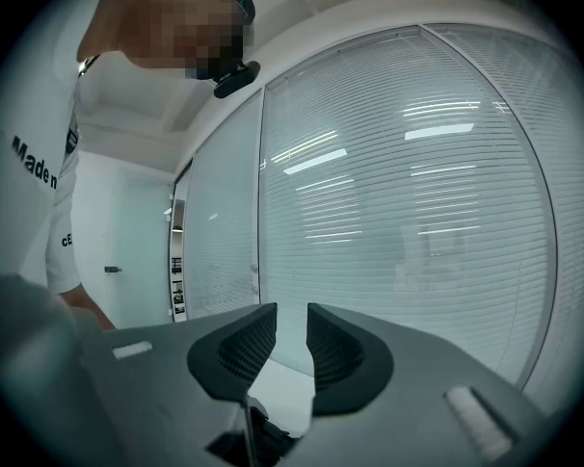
The point at (180, 249) sits deeper in the scene than the point at (333, 114), by 1.43 m.
Looking through the camera, the point at (256, 266) is about 0.64 m away.
As the crow flies, the point at (256, 266) to the point at (401, 279) is 0.55 m.
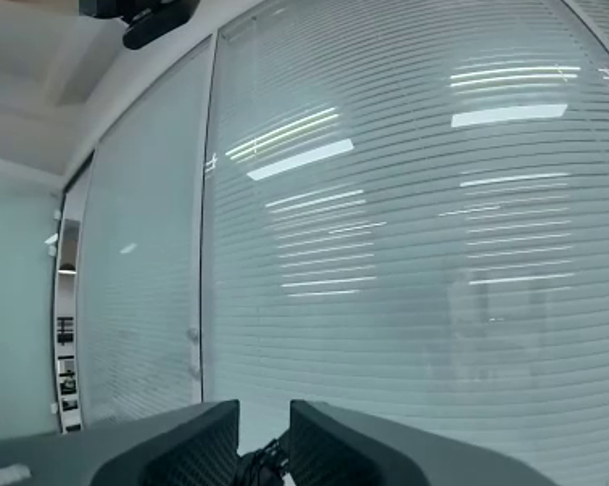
Looking through the camera, the point at (110, 90) is about 1.50 m away.
As the crow flies, the point at (231, 107) to the point at (208, 78) is 0.24 m.
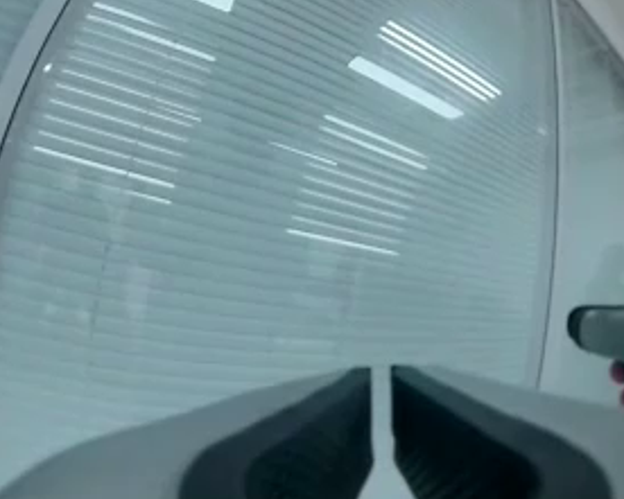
Looking through the camera, the point at (53, 177) is about 0.38 m away.
As the crow flies, the point at (53, 177) to the point at (304, 150) is 0.35 m.
